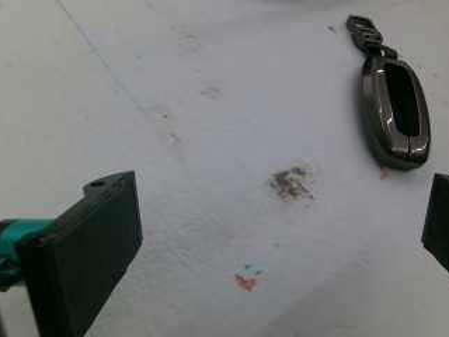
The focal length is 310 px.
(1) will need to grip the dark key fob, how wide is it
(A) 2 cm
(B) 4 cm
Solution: B
